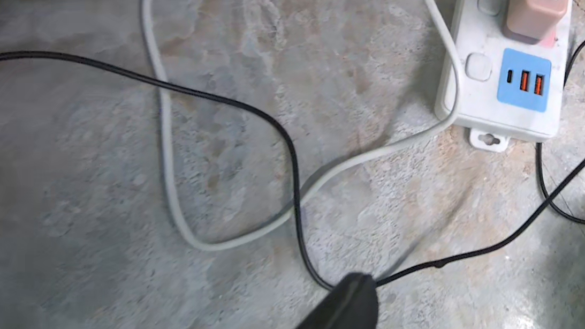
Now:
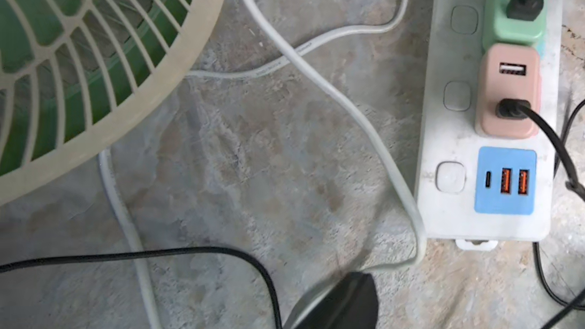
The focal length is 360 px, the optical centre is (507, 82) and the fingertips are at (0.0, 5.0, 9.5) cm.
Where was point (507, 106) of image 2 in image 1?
out of view
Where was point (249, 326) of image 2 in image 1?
[263, 187]
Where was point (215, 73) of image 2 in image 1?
out of view
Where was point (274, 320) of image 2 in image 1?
[292, 184]
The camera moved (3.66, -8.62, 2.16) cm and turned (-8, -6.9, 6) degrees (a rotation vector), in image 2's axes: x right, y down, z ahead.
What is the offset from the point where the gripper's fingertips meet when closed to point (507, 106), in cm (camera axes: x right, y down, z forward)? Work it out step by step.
Match in image 1: out of view, so can't triangulate
Depth by eye ≈ 15.5 cm
Right of the camera = (x − centre x) × depth ÷ focal length = (507 − 507) × 15.5 ÷ 360 = 0.0 cm
Down from the camera = (y − centre y) × depth ÷ focal length = (106 − 82) × 15.5 ÷ 360 = 1.0 cm
From the fingertips = (right, down, depth) − fingertips = (0.0, 1.0, 15.5) − (0.0, 5.0, 9.5) = (0.0, -4.0, 6.0) cm
Would the fingertips close on that exact spot? no
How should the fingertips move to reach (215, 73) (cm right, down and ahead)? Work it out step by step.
Match in image 1: out of view, so can't triangulate
Depth by eye ≈ 19.7 cm
Right of the camera = (x − centre x) × depth ÷ focal length = (215 − 507) × 19.7 ÷ 360 = -16.0 cm
Down from the camera = (y − centre y) × depth ÷ focal length = (73 − 82) × 19.7 ÷ 360 = -0.5 cm
From the fingertips = (right, down, depth) − fingertips = (-16.0, -0.5, 19.7) − (0.0, 5.0, 9.5) = (-16.0, -5.5, 10.2) cm
Would the fingertips close on that exact spot? no
